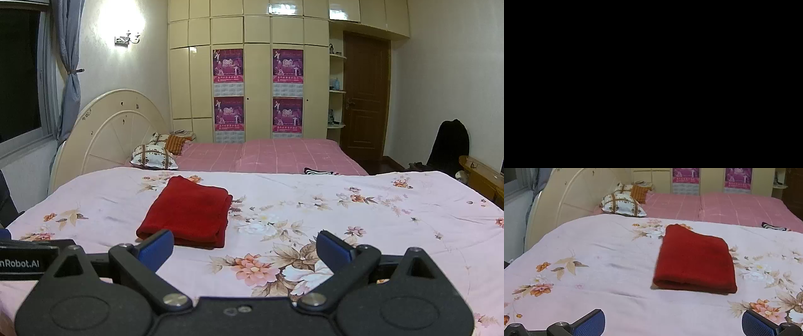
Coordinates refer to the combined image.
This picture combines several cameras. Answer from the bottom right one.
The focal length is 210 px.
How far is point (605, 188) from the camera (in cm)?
204.9
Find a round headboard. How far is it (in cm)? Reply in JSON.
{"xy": [576, 191], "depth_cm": 154.1}
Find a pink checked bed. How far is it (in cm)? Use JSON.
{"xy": [716, 208], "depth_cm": 182.4}
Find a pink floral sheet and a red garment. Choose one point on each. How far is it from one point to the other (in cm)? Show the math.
Pink floral sheet: pixel (607, 264), depth ≈ 64.4 cm
Red garment: pixel (695, 262), depth ≈ 59.2 cm
Gap in the image plane ≈ 27.3 cm
Depth gap = 64.4 − 59.2 = 5.2 cm
Distance = √(gap in the image plane² + depth gap²) = √(27.3² + 5.2²) = 27.8 cm
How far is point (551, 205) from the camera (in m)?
1.265
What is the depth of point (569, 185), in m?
1.433
